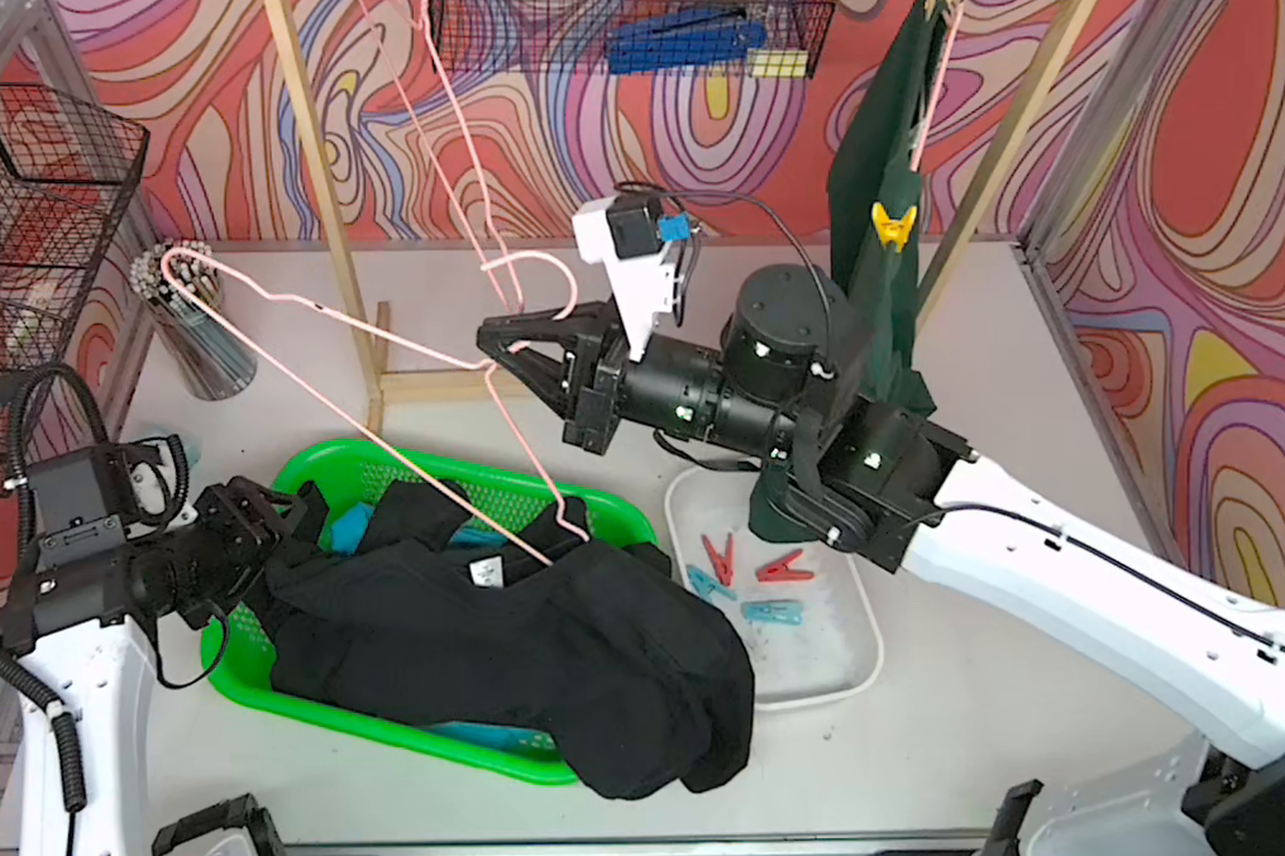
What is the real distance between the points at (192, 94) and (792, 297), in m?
0.86
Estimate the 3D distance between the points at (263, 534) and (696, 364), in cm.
36.1
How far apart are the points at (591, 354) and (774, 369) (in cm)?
11.4
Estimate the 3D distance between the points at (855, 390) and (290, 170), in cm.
87.6
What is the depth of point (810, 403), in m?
0.49
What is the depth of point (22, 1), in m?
0.94
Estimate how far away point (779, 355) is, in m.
0.48
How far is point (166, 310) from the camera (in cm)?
95.3
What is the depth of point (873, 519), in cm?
49.9
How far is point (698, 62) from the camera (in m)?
0.85
